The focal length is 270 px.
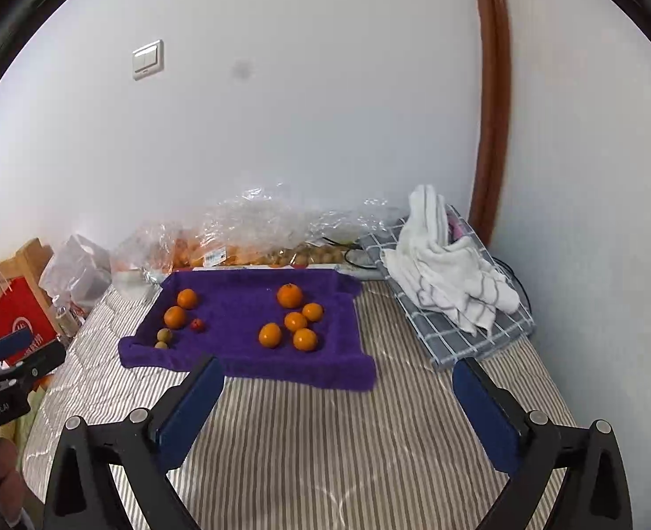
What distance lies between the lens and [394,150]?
55.6 centimetres

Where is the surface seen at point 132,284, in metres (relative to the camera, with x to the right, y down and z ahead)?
(-0.457, 0.039, 0.524)

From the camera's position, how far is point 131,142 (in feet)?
1.619

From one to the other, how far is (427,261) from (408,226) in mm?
146

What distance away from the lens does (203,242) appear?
55.6cm

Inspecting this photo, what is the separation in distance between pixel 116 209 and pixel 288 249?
52.1 cm

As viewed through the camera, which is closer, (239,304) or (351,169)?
(239,304)

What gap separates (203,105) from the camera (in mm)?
478

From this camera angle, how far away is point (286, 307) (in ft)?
1.469

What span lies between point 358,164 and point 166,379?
0.555m

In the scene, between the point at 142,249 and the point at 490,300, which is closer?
the point at 490,300

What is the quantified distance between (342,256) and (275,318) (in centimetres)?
20.5

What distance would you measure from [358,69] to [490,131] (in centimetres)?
33.0

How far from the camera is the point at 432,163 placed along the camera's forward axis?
0.572 m

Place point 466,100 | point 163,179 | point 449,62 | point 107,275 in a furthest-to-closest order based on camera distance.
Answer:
point 107,275 → point 163,179 → point 466,100 → point 449,62

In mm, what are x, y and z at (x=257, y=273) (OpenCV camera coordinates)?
(-126, 16, 498)

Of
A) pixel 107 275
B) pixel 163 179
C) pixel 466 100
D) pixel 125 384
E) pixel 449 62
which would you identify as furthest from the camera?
pixel 107 275

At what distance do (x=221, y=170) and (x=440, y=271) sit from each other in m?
0.500

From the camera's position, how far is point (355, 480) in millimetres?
219

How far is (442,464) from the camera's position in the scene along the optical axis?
0.727 ft

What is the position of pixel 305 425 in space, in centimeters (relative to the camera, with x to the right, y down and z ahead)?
(-2.6, 19.0, 28.3)

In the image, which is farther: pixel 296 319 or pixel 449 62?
pixel 449 62

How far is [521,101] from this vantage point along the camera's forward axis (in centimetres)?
39.4
